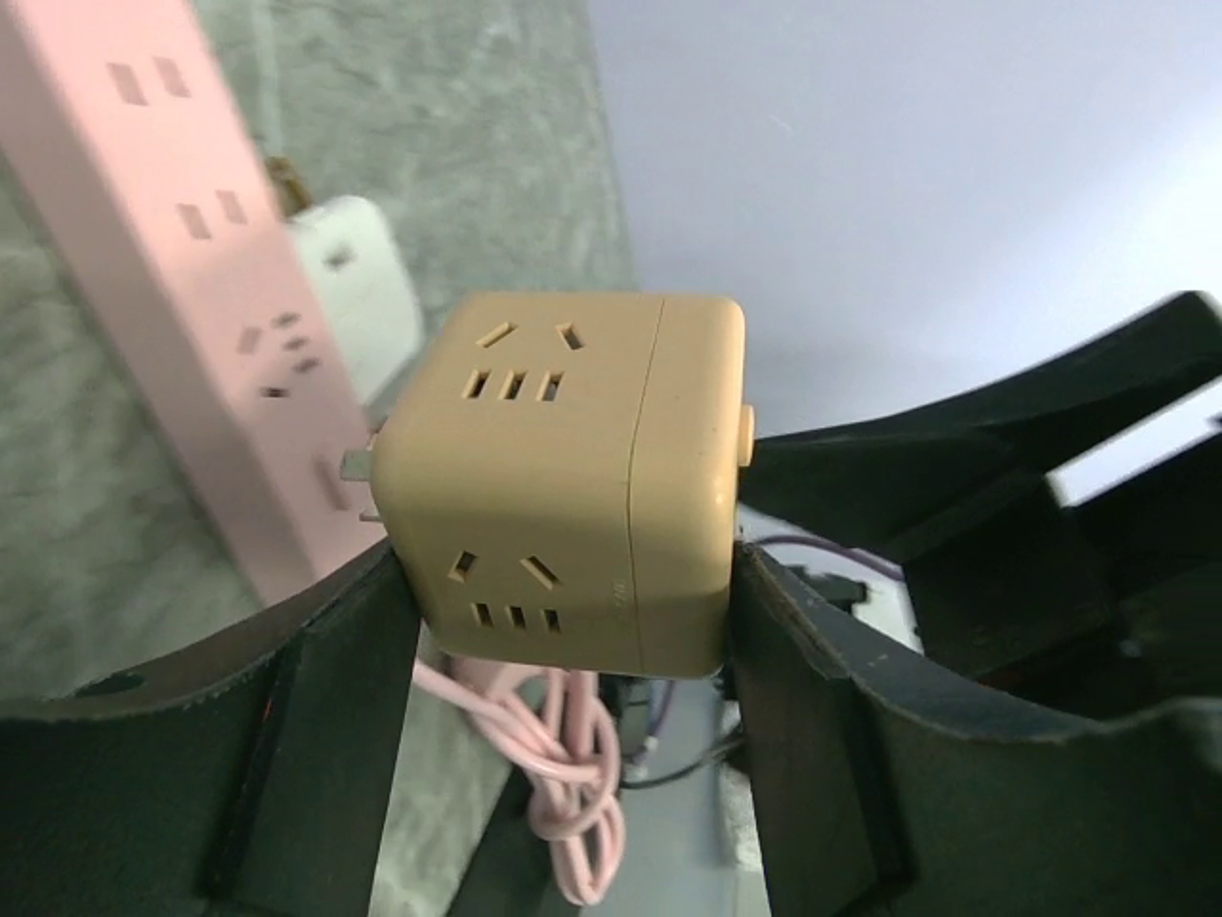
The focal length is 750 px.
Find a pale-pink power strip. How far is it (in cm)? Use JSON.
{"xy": [128, 151], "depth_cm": 14.9}
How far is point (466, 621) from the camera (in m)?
0.131
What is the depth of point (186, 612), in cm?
18.5
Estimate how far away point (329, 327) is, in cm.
20.3
